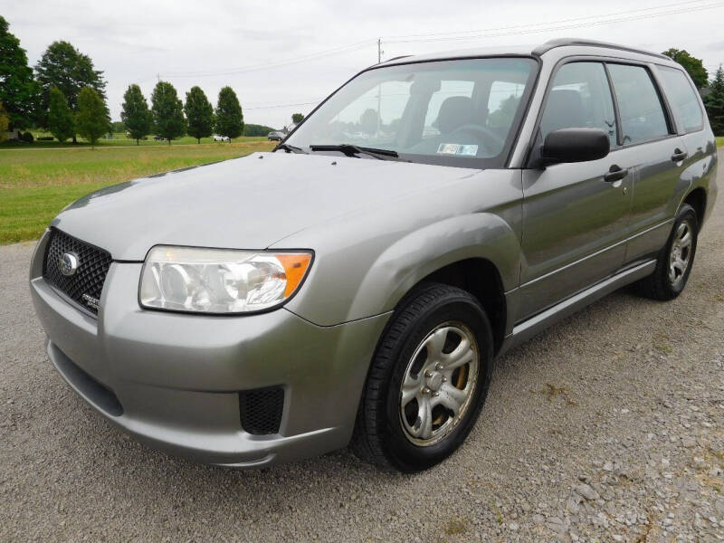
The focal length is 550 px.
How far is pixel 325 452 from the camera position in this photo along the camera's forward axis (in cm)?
197

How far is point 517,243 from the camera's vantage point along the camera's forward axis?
2479 millimetres

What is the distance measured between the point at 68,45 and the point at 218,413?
81.7 m

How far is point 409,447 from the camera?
216cm

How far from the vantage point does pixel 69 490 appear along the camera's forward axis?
2182mm

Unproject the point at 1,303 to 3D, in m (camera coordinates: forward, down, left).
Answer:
(4.29, 0.25, 2.82)

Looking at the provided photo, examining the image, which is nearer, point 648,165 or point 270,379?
point 270,379

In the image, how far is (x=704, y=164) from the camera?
4.19 meters

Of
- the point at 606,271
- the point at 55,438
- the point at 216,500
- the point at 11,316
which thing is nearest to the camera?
the point at 216,500

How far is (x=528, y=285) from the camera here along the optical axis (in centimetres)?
263

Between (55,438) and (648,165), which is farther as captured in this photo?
(648,165)

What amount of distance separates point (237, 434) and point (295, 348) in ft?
1.17

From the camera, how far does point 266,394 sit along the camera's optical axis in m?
1.79

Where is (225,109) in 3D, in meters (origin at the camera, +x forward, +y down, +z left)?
(71.62, -21.21, 17.79)

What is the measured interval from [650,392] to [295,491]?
1928mm

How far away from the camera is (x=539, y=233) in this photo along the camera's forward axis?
102 inches

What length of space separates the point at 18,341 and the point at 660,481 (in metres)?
3.71

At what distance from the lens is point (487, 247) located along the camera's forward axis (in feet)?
7.58

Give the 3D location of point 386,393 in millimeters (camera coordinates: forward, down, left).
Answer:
(2018, 448, -92)

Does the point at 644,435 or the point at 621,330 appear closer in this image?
the point at 644,435

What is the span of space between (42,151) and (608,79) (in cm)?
4935

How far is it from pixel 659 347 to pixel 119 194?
127 inches

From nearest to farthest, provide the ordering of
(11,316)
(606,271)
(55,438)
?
(55,438), (606,271), (11,316)
